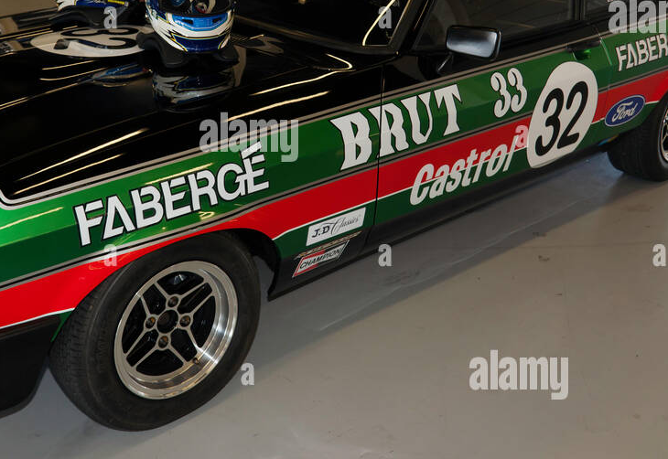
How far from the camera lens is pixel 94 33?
279cm

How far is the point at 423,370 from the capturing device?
2.67 metres

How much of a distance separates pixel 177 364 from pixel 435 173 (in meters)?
1.10

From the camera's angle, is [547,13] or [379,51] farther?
[547,13]

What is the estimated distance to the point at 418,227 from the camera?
284 centimetres

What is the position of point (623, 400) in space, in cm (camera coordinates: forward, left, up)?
(262, -92, -54)

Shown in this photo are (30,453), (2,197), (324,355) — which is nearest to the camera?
(2,197)

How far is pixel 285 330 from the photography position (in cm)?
279

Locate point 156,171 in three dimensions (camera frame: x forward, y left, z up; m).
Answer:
(1.97, 0.46, 0.15)

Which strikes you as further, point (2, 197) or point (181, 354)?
point (181, 354)

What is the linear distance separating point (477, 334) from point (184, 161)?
53.7 inches

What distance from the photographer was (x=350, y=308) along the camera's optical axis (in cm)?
294

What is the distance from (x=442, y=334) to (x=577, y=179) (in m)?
1.69

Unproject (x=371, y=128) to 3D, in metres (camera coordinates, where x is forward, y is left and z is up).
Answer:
(2.45, -0.12, 0.32)

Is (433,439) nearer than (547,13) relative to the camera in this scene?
Yes

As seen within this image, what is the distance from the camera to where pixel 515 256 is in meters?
3.40

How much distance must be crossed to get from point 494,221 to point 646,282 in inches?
27.0

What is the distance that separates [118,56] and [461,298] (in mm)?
1589

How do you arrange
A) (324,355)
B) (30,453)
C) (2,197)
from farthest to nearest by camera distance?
(324,355) → (30,453) → (2,197)

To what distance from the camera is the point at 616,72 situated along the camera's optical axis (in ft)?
10.9

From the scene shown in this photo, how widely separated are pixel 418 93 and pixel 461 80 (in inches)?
8.3

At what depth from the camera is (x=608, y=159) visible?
4258 millimetres

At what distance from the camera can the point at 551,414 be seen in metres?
2.55
